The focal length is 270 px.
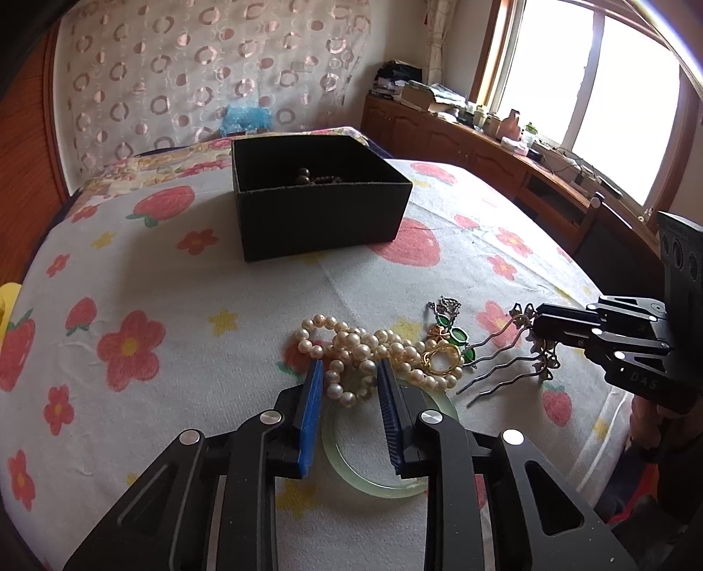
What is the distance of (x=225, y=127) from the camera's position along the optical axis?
1497 millimetres

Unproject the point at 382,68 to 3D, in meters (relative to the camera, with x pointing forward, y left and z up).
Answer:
(1.599, -0.256, 1.884)

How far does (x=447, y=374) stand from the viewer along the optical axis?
13.5 cm

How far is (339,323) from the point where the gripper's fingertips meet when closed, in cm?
3.0

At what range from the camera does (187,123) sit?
1344 mm

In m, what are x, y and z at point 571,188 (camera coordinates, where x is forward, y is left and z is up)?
(0.954, -1.136, 0.570)

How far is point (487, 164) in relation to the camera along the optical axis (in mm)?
1168

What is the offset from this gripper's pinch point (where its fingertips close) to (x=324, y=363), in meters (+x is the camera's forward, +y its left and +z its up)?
(0.011, 0.014, 0.000)

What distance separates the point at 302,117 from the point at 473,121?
1.259 metres

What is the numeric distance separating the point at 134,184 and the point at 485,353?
121.9cm

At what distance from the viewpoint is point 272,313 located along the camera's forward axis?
160 mm

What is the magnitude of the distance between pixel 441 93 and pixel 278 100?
1.159 m

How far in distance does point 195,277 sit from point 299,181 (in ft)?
0.400

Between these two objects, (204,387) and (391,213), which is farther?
(391,213)

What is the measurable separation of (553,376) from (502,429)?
0.075 m

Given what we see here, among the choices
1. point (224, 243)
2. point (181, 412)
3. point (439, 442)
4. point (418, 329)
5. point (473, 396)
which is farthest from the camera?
point (224, 243)

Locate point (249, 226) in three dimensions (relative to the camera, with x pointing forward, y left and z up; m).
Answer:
(0.161, 0.065, 0.046)

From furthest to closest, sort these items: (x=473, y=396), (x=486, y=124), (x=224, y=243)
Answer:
(x=486, y=124) → (x=224, y=243) → (x=473, y=396)

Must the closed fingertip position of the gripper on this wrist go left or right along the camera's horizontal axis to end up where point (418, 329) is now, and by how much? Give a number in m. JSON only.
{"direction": "right", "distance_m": 0.044}

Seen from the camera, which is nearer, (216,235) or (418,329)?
(418,329)

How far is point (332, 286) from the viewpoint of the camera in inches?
7.22

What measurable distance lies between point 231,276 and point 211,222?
77mm

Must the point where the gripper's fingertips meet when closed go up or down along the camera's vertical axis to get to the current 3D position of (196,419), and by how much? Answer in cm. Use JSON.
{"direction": "down", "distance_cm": 2.5}

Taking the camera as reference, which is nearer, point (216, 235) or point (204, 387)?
point (204, 387)

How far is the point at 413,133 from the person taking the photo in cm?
154.9

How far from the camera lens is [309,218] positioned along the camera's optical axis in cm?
17.7

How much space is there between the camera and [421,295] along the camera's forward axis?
0.192 metres
